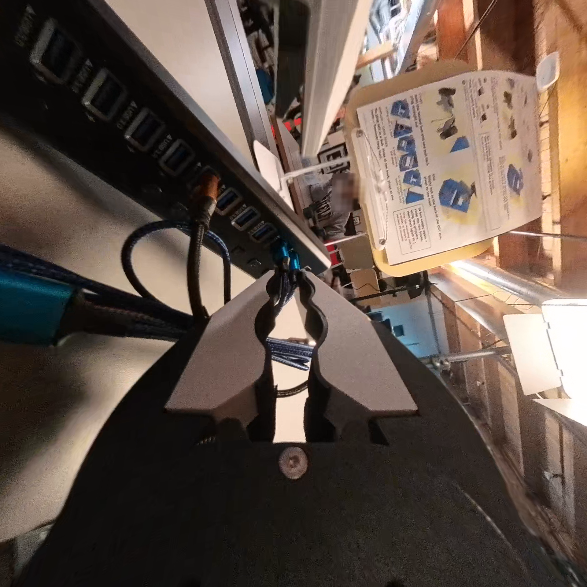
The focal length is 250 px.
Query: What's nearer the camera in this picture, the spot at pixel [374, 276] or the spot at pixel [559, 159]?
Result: Should be the spot at pixel [374, 276].
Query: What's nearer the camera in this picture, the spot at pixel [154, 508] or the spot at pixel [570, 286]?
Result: Should be the spot at pixel [154, 508].
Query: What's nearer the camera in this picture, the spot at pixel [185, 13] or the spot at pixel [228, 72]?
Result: Should be the spot at pixel [185, 13].
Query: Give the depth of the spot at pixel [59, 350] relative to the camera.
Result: Maybe 0.09m.
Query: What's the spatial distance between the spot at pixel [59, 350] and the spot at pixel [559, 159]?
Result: Looks like 3.92m.
